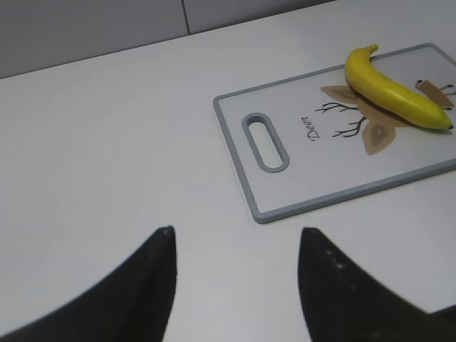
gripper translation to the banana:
right 8 inches, up 0 inches, forward 14 inches
